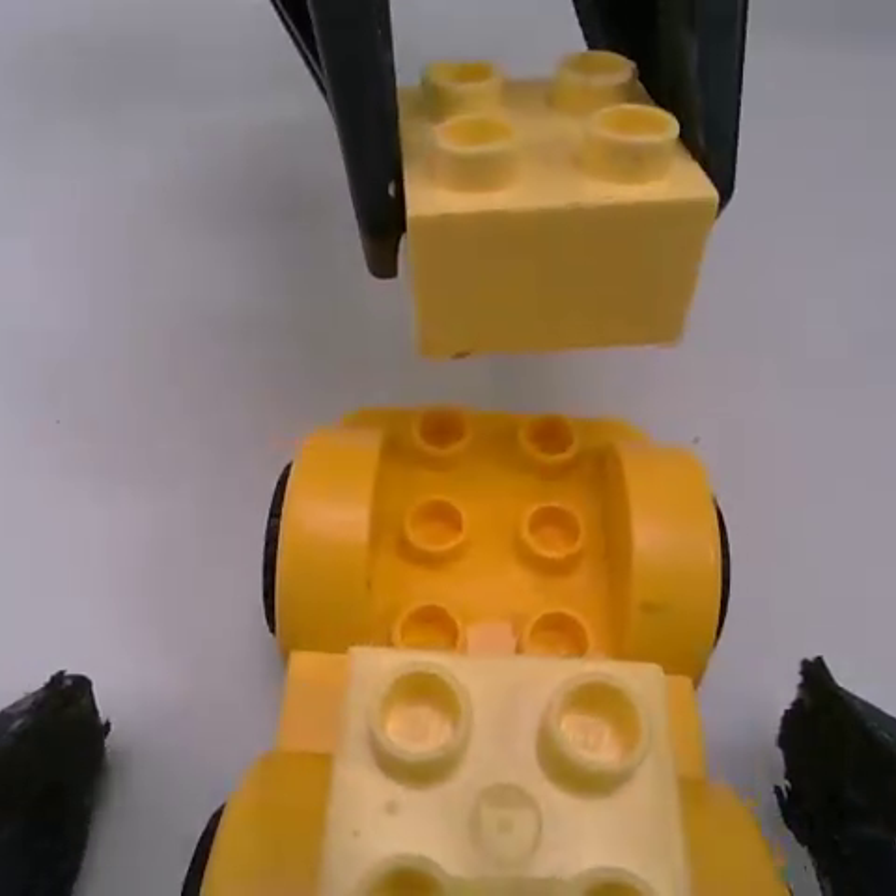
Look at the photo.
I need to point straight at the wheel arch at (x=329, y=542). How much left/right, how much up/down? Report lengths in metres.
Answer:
0.014 to the left, 0.023 up
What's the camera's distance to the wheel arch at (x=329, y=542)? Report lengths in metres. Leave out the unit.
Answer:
0.091
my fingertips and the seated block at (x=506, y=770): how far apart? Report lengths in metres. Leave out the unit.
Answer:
0.029
